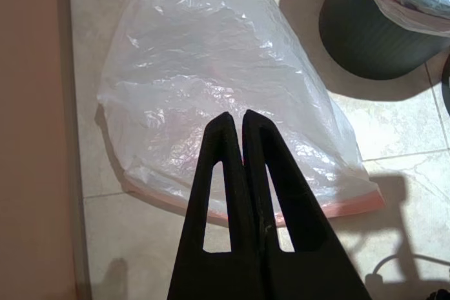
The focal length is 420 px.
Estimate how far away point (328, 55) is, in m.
0.74
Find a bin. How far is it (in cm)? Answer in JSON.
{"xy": [362, 43], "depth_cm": 62.6}
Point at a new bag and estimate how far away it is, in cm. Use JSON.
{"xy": [207, 69], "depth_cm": 56.1}
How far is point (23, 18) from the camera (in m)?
0.53
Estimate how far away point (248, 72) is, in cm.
56.6
